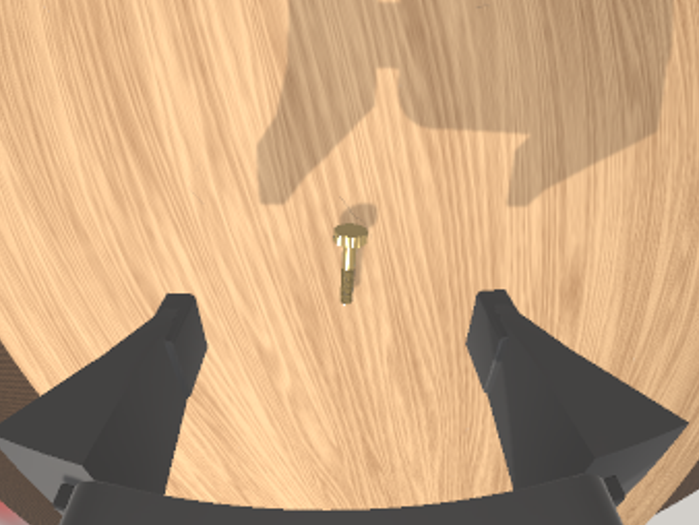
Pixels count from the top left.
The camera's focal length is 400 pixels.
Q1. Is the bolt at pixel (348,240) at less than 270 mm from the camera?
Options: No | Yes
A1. Yes

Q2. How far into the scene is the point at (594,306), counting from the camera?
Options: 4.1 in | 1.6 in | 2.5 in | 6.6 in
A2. 6.6 in

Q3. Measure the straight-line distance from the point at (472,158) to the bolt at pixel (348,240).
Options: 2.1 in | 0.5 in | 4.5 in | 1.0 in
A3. 2.1 in

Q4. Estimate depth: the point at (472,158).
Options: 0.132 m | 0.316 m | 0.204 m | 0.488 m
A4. 0.132 m

